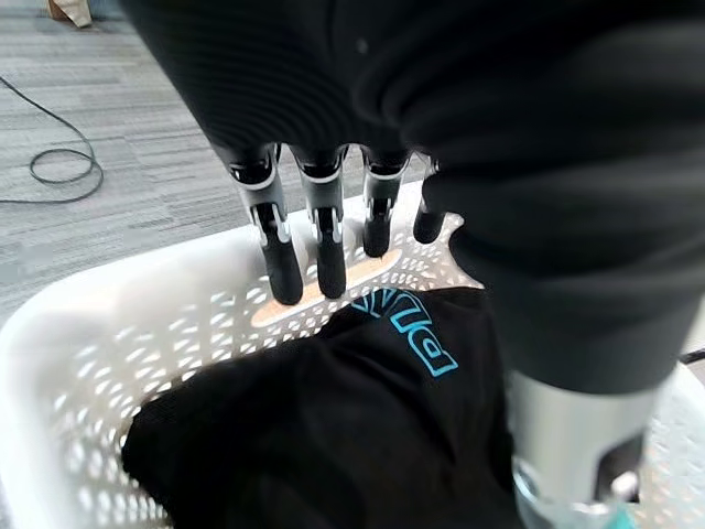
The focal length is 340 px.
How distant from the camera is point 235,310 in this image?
19.0 centimetres

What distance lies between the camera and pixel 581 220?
0.160ft

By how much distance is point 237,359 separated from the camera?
224 mm

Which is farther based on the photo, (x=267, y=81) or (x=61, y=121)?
(x=61, y=121)

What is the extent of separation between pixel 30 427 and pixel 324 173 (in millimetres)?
138

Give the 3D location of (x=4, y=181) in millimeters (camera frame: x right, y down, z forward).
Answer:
(-780, -226, 750)

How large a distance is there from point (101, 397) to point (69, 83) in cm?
116.8

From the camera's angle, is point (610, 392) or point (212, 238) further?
point (212, 238)

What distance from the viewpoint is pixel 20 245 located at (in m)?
0.70

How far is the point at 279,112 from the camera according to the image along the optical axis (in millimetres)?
72

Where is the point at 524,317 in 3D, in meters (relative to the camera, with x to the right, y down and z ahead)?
(0.030, 0.006, 0.062)

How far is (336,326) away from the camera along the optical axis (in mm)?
248

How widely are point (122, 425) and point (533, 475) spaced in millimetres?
200

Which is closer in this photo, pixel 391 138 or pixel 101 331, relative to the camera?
pixel 391 138

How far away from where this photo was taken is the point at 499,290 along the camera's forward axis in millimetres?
63

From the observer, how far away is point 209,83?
0.07 metres

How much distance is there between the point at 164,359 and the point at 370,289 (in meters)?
0.14

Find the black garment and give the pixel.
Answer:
[329, 418]
